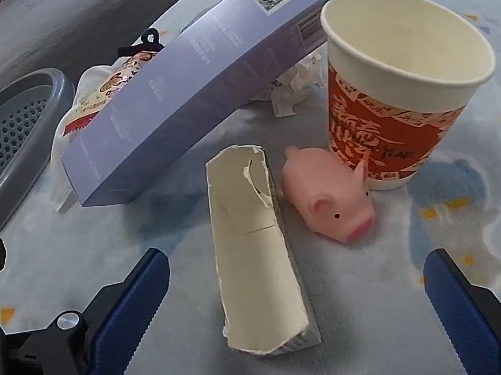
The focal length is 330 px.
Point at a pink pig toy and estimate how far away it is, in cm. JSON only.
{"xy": [330, 202], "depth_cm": 13.7}
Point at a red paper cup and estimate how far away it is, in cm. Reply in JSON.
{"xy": [399, 90], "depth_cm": 10.4}
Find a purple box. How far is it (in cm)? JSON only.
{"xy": [198, 86], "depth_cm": 12.7}
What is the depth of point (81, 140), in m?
0.136
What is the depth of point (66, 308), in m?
0.132
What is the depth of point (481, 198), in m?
0.155
